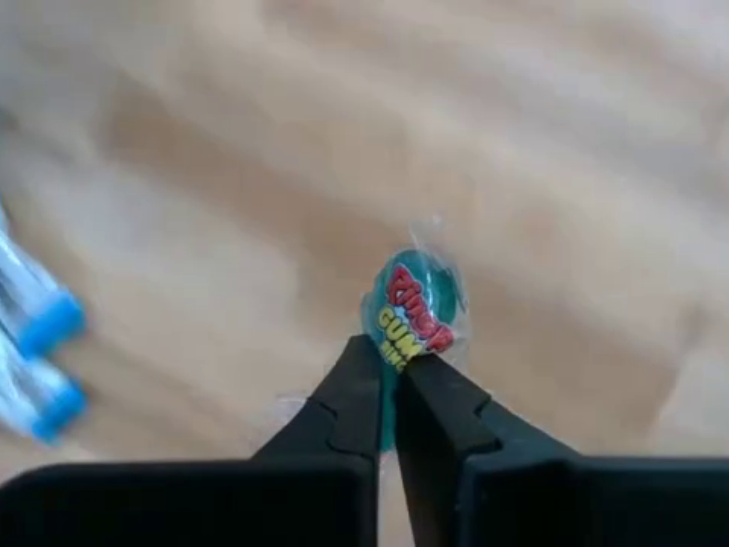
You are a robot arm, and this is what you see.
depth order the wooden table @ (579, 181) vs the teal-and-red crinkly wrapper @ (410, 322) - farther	the wooden table
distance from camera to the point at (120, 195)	9in
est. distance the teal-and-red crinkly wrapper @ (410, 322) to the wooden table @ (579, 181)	6in
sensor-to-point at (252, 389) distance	9in
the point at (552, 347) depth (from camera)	9in
